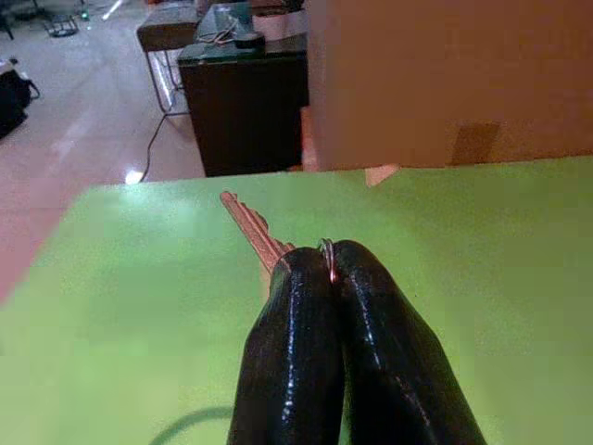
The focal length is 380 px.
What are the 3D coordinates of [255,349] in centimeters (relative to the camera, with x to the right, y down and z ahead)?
(-0.7, 2.2, 6.4)

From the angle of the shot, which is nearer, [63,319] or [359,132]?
[63,319]

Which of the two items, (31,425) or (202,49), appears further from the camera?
(202,49)

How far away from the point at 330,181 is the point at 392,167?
0.260ft

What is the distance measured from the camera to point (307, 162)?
68.4 cm

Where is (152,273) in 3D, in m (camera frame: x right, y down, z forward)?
(-0.127, 0.048, 0.334)

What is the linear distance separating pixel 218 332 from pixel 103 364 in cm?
8.3

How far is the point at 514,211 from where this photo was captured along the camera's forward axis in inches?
15.09

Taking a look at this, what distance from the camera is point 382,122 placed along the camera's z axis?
0.414 metres

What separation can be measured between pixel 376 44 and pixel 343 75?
43 millimetres

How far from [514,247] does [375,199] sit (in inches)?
5.51

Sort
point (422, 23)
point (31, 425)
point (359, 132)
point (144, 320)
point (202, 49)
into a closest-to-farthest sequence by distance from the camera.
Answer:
point (31, 425)
point (144, 320)
point (422, 23)
point (359, 132)
point (202, 49)

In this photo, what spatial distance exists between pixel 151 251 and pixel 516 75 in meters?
0.406

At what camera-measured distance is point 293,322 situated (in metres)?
0.064

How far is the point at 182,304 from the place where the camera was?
30.6 cm

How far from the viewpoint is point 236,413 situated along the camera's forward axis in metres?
0.059

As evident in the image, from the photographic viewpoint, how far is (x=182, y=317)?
0.295m

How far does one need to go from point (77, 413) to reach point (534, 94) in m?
0.497

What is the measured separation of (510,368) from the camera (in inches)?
10.07

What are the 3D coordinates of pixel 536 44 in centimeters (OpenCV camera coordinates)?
(23.4, -16.9, 36.0)

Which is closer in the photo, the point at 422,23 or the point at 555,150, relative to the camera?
the point at 422,23

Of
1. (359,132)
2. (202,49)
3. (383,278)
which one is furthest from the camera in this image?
(202,49)

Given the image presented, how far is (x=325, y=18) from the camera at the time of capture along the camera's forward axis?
361mm
